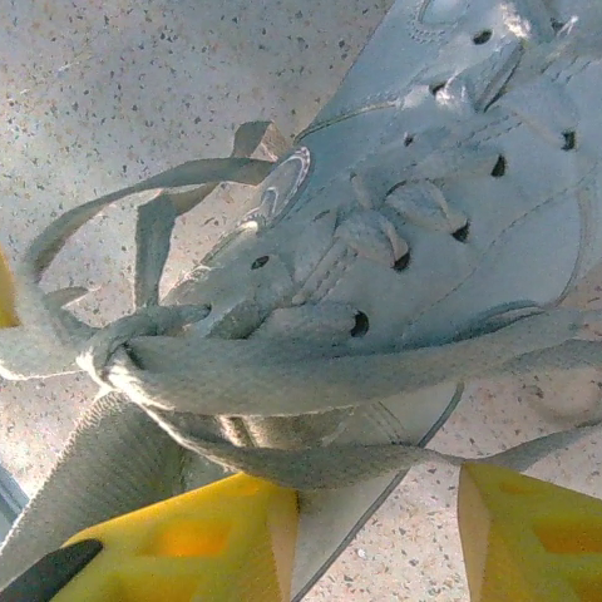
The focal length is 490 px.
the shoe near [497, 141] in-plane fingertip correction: 2 centimeters right, 6 centimeters up.
